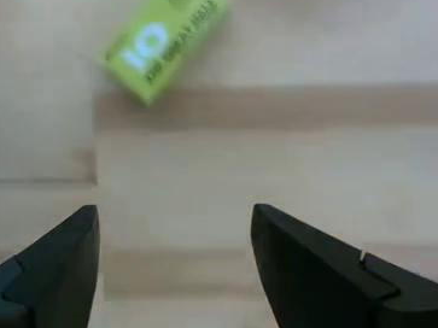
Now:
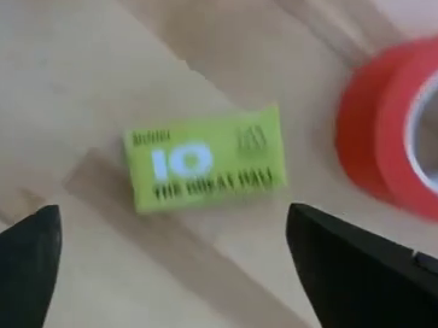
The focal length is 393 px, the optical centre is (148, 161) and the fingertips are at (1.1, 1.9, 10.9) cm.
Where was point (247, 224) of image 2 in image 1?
[234, 49]
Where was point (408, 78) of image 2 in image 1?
out of view
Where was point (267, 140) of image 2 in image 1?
out of view
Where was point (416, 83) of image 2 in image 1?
out of view
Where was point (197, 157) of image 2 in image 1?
[154, 34]
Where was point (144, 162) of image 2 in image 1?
[123, 67]
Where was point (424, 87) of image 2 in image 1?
out of view
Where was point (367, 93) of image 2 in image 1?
out of view
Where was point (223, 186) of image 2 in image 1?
[186, 36]
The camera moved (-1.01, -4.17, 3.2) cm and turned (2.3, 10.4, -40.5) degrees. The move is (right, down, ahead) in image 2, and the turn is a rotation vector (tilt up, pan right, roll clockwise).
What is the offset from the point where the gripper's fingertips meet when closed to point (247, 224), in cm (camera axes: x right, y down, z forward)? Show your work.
In image 1: (234, 49)
Lens distortion: small
Without the rotation = (234, 49) rotated by (-2.3, -10.4, 40.5) degrees = (211, 124)
Disparity in y = 124 - 224 = -100 px
Pixels from centre = 124 - 161 = -37 px
Depth = (focal length * move down - pixels from centre * move ahead) / disparity = (393 * (-4.17) - (-37) * 3.2) / (-100) = (-1638.81 - (-118.4)) / (-100) = -1520.41 / (-100) = 15.2 cm
Right of the camera = (x - centre x) * depth / focal length = (247 - 148) * 15.2 / 393 = 3.8 cm
Down from the camera = (y - centre y) * depth / focal length = (224 - 161) * 15.2 / 393 = 2.4 cm
From the fingertips = (right, down, depth) - fingertips = (3.8, 2.4, 15.2) - (1.1, 1.9, 10.9) = (2.7, 0.5, 4.3) cm
Between the fingers? no
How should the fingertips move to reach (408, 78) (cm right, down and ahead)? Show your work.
In image 1: out of view, so can't triangulate
Estimated depth: about 11.8 cm
Right of the camera = (x - centre x) * depth / focal length = (408 - 148) * 11.8 / 393 = 7.8 cm
Down from the camera = (y - centre y) * depth / focal length = (78 - 161) * 11.8 / 393 = -2.5 cm
From the fingertips = (right, down, depth) - fingertips = (7.8, -2.5, 11.8) - (1.1, 1.9, 10.9) = (6.7, -4.4, 0.9) cm
Between the fingers? no
